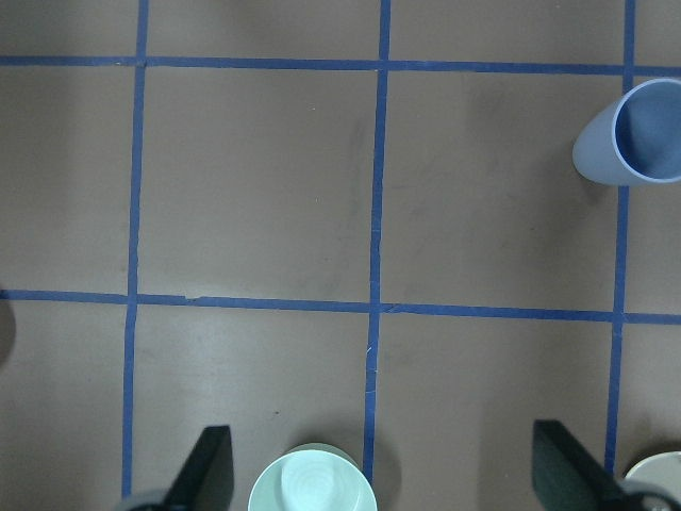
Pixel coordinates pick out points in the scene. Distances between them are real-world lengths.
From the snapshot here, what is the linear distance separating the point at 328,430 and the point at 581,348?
0.840 feet

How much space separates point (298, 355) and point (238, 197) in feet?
0.538

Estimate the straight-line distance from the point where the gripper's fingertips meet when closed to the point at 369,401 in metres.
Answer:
0.331

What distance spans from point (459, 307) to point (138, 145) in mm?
349

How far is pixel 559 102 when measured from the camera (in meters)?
0.466

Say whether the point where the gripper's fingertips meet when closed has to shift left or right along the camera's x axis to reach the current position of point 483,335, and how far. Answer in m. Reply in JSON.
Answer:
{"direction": "right", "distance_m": 0.124}

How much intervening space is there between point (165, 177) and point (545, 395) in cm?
42.4

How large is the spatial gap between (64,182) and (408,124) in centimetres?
34.3

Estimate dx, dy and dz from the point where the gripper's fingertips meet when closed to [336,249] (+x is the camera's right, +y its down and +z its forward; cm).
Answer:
(-1.7, -6.5, 31.8)

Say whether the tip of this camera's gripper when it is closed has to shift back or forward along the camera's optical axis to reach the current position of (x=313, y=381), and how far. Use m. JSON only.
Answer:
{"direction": "forward", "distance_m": 0.322}

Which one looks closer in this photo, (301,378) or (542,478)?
(542,478)

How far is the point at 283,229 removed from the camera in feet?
1.575

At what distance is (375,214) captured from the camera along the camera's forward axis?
18.73 inches

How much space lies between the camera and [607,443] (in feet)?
1.550

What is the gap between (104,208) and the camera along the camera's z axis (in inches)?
19.19

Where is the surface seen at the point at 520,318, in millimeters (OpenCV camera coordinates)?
(171, 59, 473)

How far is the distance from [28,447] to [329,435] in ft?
1.003

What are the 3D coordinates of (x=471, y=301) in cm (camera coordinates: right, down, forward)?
(12.5, 4.3, 47.4)

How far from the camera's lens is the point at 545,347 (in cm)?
47.3

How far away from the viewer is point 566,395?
47.3 cm

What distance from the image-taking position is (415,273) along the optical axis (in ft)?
1.561

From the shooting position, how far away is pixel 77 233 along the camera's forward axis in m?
0.489

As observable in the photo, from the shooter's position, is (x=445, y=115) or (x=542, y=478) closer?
(x=542, y=478)

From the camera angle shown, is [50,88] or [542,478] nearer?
[542,478]

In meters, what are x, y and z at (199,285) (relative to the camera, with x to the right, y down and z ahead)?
(-0.140, 0.028, 0.485)
